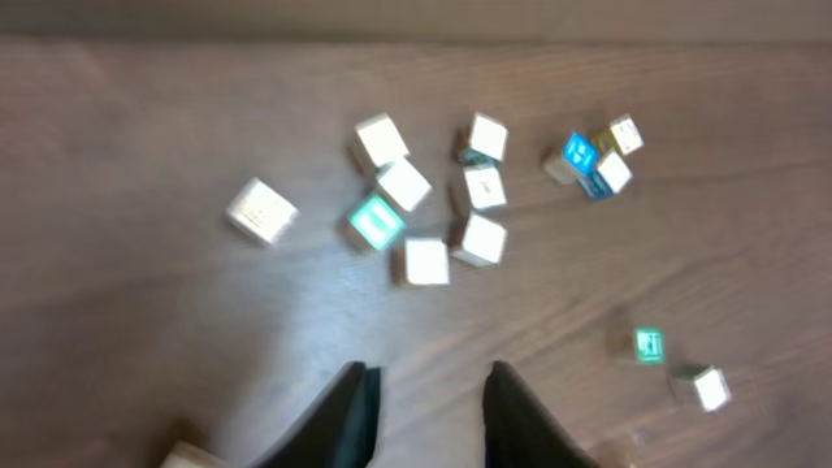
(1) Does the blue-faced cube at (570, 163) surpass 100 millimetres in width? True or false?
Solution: false
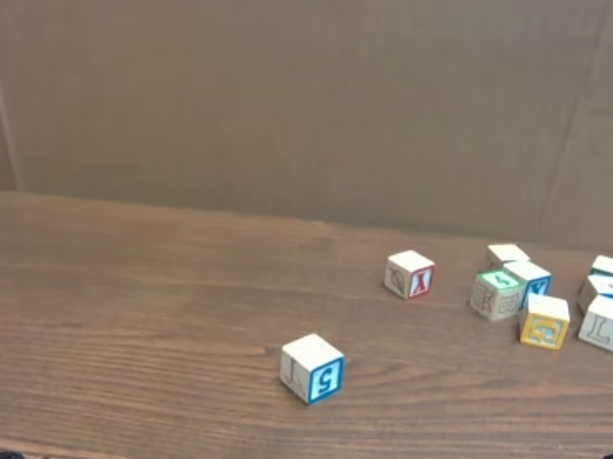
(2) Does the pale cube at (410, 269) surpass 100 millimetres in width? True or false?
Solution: false
